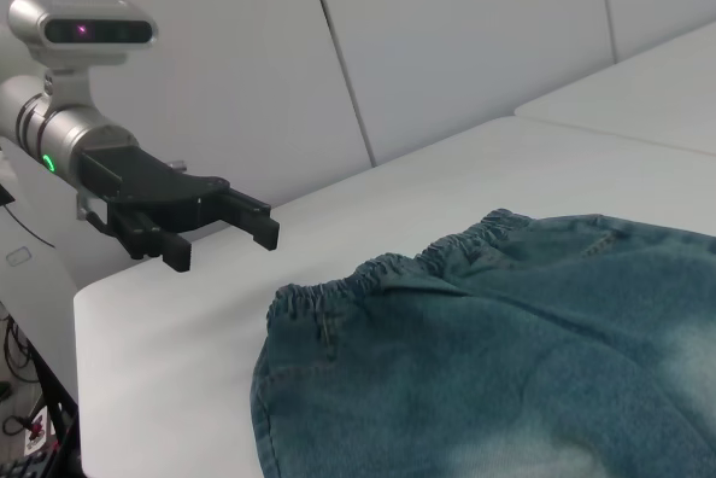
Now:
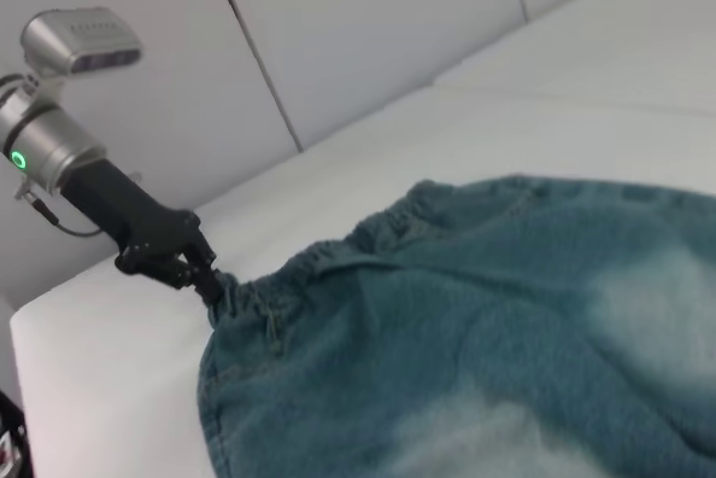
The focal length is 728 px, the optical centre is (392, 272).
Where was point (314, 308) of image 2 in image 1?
[376, 321]
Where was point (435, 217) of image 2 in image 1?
[508, 247]
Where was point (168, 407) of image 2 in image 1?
[221, 399]
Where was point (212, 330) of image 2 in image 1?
[269, 330]
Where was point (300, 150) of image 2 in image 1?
[374, 165]
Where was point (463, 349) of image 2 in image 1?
[530, 384]
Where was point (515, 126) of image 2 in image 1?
[598, 165]
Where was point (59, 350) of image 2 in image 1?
[119, 328]
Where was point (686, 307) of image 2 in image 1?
out of view
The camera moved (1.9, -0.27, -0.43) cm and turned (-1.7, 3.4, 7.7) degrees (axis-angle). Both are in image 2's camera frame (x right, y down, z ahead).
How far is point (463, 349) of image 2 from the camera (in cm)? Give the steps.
Match in image 1: (530, 384)
Lens distortion: small
Without the rotation = (530, 384) rotated by (1.7, -3.4, -7.7) degrees = (497, 345)
Shift in x = 497 − 463 = 34 px
Pixels from centre = 497 − 392 = 105 px
Depth = (focal length × move right − pixels from centre × move ahead) ÷ shift = (728 × 1.9 − 105 × (-0.43)) ÷ 34 = (1383.2 − (-45.15)) ÷ 34 = 1428.35 ÷ 34 = 42.0 cm
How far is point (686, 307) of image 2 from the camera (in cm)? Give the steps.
Match in image 1: out of view, so can't triangulate
Depth by eye ≈ 39.9 cm
